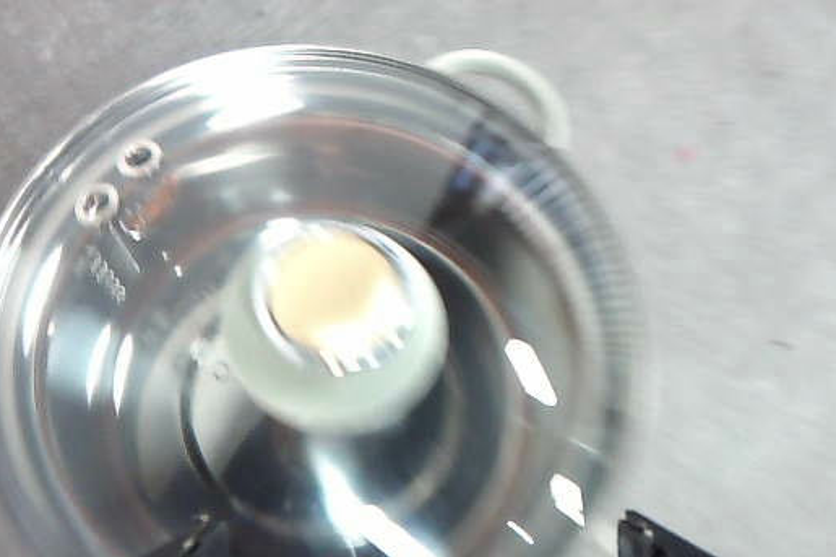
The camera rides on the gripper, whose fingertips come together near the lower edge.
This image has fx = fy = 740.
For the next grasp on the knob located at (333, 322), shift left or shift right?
Left.

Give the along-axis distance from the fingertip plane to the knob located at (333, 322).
0.096 metres.

